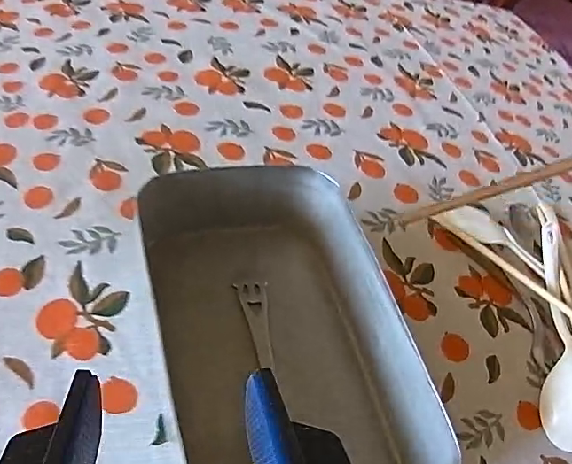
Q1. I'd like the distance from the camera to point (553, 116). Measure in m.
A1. 0.583 m.

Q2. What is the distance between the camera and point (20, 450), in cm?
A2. 8.4 cm.

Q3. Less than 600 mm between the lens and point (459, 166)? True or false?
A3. True.

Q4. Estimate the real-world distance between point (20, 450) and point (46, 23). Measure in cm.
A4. 53.3 cm.

